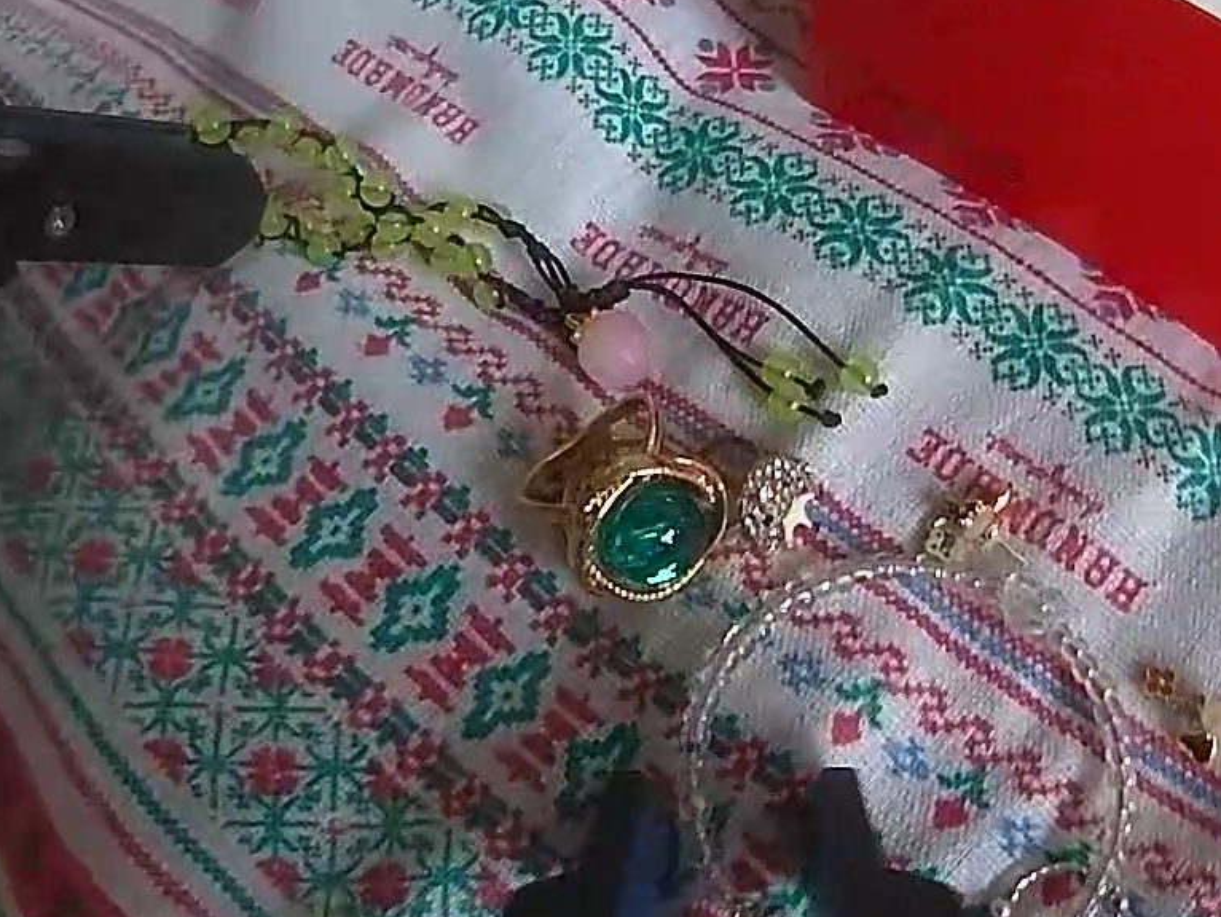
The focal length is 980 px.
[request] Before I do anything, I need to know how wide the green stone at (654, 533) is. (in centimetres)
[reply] It's about 1.6 centimetres across.
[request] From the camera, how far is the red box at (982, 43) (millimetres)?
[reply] The red box at (982, 43) sits about 132 millimetres away.
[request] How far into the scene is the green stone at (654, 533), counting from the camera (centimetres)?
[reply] About 12.5 centimetres from the camera.
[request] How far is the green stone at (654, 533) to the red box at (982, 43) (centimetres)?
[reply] My estimate is 8.9 centimetres.
